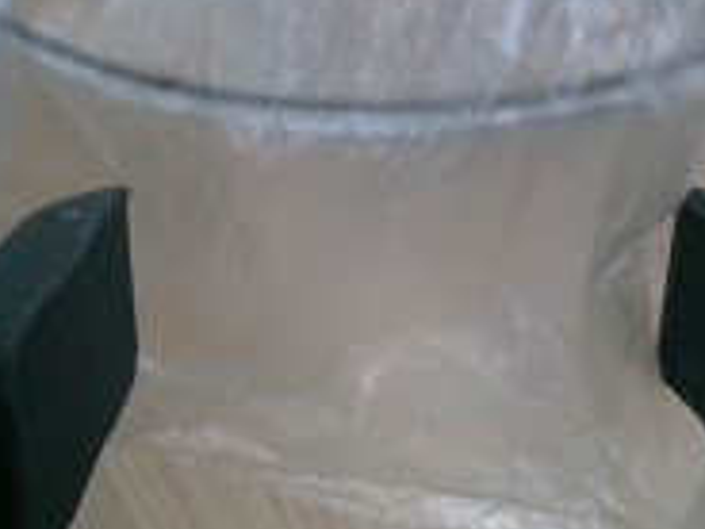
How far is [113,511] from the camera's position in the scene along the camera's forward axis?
220mm

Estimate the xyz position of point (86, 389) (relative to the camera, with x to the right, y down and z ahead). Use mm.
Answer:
(-26, 12, 83)

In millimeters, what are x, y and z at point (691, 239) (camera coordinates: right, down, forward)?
(39, -3, 97)

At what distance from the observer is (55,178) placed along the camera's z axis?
16.9cm

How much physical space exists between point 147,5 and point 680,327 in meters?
0.140

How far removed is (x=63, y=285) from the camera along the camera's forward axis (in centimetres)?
7.7

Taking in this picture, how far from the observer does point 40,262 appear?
7.9 centimetres

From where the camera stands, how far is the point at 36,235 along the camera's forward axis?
85 millimetres

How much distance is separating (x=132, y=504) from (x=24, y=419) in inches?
6.39

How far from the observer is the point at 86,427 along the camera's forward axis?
0.272ft

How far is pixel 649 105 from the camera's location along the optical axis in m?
0.141

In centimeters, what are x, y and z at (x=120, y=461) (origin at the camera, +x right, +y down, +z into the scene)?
(-6.2, 5.2, 22.5)

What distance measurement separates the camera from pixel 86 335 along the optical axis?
0.082 meters

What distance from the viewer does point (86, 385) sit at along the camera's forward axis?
0.272 feet
